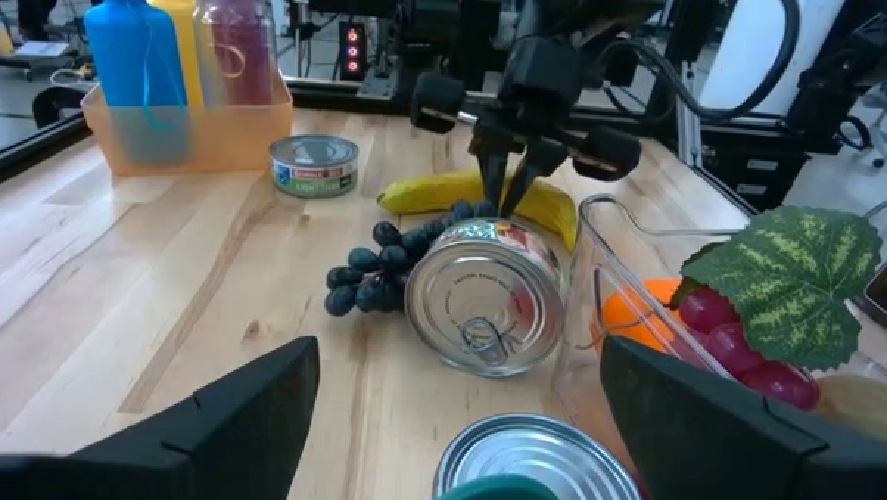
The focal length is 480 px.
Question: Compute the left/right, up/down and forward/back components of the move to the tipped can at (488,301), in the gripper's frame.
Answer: 25 millimetres to the right; 44 millimetres down; 132 millimetres forward.

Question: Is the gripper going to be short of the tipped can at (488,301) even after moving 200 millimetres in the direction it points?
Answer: No.

